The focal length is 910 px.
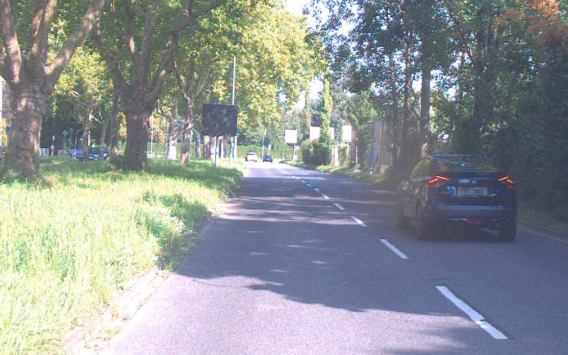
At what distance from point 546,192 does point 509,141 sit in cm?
338

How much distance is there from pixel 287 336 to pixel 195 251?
20.8 feet

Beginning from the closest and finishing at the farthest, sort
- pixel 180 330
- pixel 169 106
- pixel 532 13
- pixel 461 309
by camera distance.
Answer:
pixel 180 330 < pixel 461 309 < pixel 532 13 < pixel 169 106

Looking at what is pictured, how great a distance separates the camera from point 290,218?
860 inches

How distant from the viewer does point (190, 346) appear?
7.62m

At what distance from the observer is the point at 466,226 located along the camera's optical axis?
1557 cm

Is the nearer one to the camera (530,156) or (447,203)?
(447,203)

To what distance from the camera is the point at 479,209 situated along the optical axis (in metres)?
15.5

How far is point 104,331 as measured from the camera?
25.9 feet

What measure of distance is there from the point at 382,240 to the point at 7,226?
26.1ft

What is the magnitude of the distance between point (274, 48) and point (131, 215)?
143ft

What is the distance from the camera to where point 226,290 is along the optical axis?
414 inches

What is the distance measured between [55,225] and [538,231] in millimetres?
11365

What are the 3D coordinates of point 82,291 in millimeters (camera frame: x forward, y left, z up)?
(8222, 1814, -973)

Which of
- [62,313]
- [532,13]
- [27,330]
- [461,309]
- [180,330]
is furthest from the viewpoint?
[532,13]

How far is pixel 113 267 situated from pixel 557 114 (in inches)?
467

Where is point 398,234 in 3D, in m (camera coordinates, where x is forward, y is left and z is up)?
(17.90, -2.26, -1.07)

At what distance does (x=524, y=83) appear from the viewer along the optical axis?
22.7 meters

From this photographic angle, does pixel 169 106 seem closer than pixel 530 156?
No

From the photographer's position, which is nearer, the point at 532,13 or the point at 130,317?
the point at 130,317

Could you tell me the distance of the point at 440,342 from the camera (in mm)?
7876

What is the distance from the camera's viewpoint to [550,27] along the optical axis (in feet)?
65.9

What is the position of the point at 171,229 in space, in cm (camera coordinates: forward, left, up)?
(1414, 175, -77)
